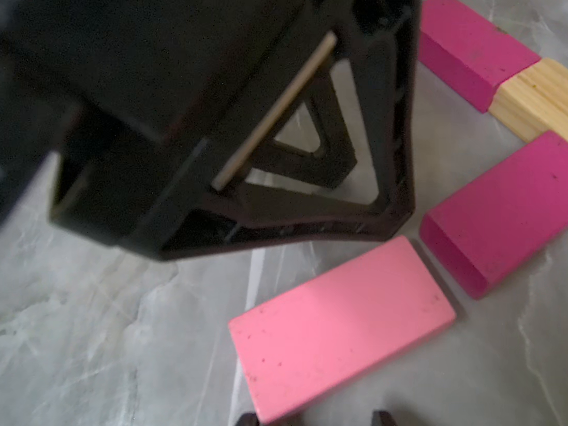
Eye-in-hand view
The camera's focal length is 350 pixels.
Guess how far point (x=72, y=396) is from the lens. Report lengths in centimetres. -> 11.3
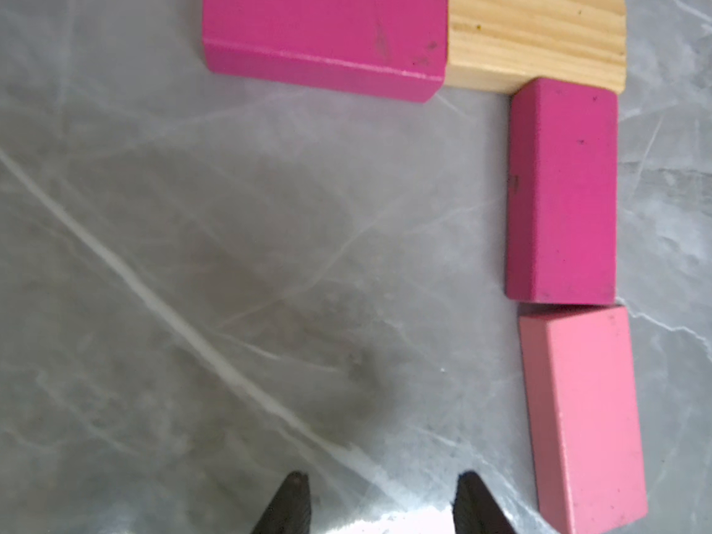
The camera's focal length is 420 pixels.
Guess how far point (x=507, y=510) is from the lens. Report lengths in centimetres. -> 12.7
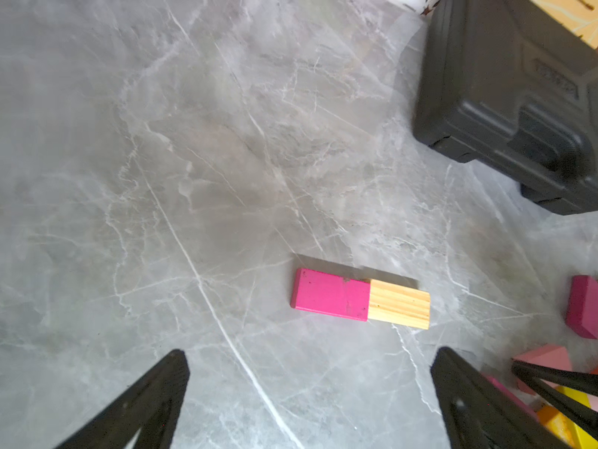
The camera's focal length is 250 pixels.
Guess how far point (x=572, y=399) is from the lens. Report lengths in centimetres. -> 20.4
